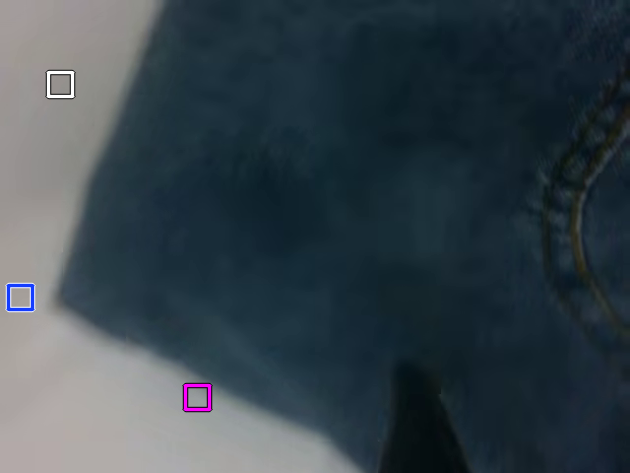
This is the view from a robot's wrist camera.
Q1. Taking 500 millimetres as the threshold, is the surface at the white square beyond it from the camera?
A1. no

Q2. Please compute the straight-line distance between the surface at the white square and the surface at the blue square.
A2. ~75 millimetres

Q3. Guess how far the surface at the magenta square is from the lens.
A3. ~209 millimetres

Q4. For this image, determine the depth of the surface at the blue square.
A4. ~211 millimetres

